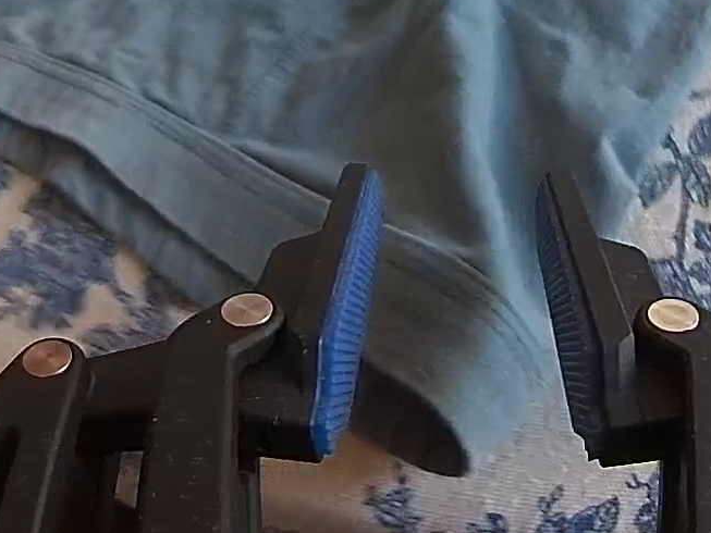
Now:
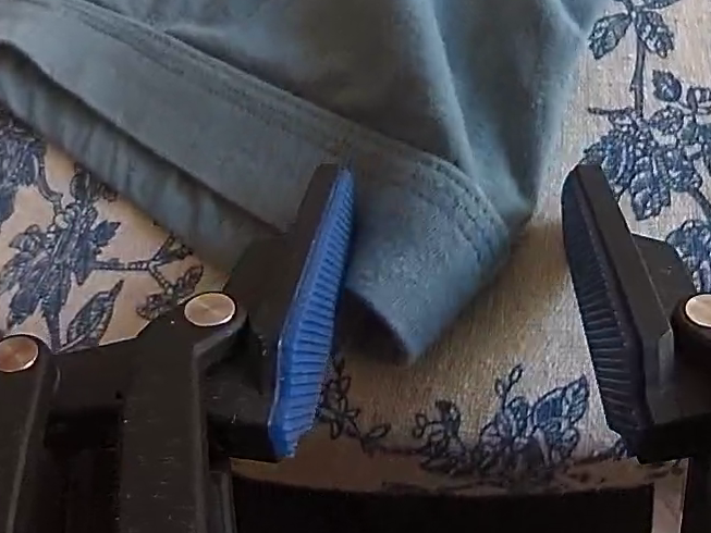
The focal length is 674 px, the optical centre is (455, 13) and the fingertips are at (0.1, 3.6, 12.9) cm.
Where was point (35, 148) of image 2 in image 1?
[105, 247]
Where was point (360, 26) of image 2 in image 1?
[430, 162]
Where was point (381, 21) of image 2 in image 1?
[452, 169]
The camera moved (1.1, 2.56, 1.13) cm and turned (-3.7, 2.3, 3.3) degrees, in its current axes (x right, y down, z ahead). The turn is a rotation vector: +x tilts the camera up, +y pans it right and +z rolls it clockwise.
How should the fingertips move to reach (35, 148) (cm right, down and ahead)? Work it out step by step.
In image 1: (105, 247)
Lens distortion: too large to triangulate
Depth by eye ~ 15.6 cm
Right of the camera ~ -11.5 cm
Down from the camera ~ 3.7 cm
Offset = (right, down, depth) - fingertips = (-11.5, 3.7, 15.6) - (0.1, 3.6, 12.9) = (-11.6, 0.1, 2.7) cm
Between the fingers? no
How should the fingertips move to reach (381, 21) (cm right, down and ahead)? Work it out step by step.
In image 1: (452, 169)
Lens distortion: small
Without the rotation = (452, 169) rotated by (3.7, -2.3, -3.3) degrees = (433, 125)
Disparity in y = 125 - 21 = 104 px
Pixels from centre = 125 - 13 = 112 px
Depth = (focal length * move down - pixels from centre * move ahead) / disparity = (674 * 2.56 - 112 * 1.13) / 104 = (1725.44 - 126.56) / 104 = 1598.88 / 104 = 15.4 cm
Right of the camera = (x - centre x) * depth / focal length = (381 - 455) * 15.4 / 674 = -1.7 cm
Down from the camera = (y - centre y) * depth / focal length = (21 - 13) * 15.4 / 674 = 0.2 cm
Offset = (right, down, depth) - fingertips = (-1.7, 0.2, 15.4) - (0.1, 3.6, 12.9) = (-1.8, -3.4, 2.5) cm
Between the fingers? no
